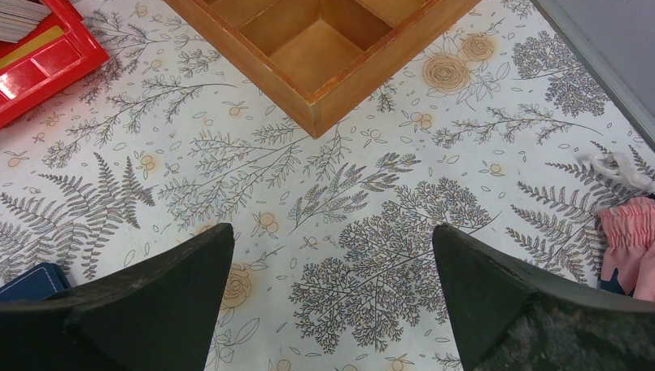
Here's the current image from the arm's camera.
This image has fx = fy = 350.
Could you estimate how far pixel (157, 123) is from the camera? Roughly is fine.
Answer:
0.29 meters or so.
Tell me the distance from the viewpoint to pixel (559, 211). Roughly is fine.
Answer:
Looks like 0.25 meters.
If I'm looking through this camera, how far away is pixel (6, 24)? Roughly is fine.
Answer:
The depth is 0.32 meters.
How far is pixel (561, 37) from where the picture was taken? Roughly is fine.
Answer:
Maybe 0.31 meters.
Compare the depth of pixel (638, 234) and pixel (564, 350). Which is farther?
Answer:
That would be pixel (638, 234).
Estimate the true distance between pixel (561, 37) and pixel (157, 123). Roughly is fine.
Answer:
About 0.36 meters, straight-line.
